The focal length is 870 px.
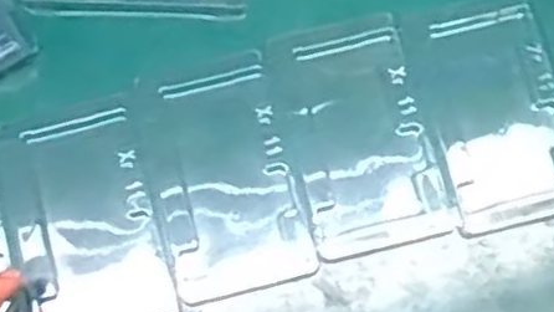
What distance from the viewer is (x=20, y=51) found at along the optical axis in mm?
480

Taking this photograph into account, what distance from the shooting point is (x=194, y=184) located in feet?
1.523

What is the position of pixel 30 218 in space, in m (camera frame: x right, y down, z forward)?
(-0.133, 0.034, 0.463)

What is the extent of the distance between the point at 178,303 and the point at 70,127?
0.112m

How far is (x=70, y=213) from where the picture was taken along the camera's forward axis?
1.519ft

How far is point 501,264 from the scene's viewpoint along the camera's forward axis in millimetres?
463

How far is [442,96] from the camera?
478 millimetres

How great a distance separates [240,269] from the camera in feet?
1.502

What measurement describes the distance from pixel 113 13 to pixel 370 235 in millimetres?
192

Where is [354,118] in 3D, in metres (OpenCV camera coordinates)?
(0.042, -0.020, 0.475)

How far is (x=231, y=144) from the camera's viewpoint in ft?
1.545

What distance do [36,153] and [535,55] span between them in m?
0.279

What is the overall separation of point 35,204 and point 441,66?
235 mm

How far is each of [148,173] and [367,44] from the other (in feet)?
0.461

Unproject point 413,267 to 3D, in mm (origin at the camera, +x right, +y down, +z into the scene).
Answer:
(72, 59, 461)

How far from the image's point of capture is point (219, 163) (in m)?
0.469

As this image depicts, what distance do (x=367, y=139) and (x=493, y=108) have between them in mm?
71

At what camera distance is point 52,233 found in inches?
18.11
